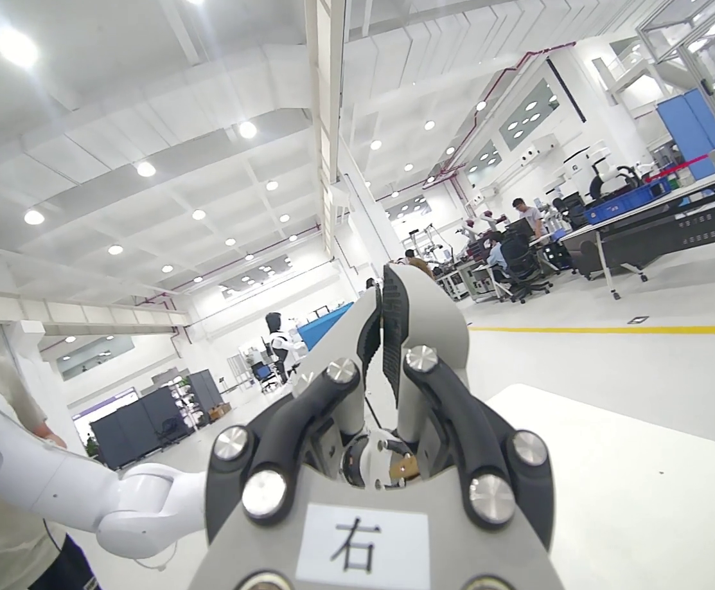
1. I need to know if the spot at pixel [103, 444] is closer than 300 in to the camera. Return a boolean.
True
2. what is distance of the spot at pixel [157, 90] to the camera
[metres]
Depth: 2.525 m.
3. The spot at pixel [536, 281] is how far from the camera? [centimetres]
Around 488.7 cm.
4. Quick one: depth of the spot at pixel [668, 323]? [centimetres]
Approximately 186.3 cm.
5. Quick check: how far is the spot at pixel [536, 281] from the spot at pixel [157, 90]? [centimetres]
roughly 547.9 cm
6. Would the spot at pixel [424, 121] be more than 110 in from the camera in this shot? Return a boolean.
True
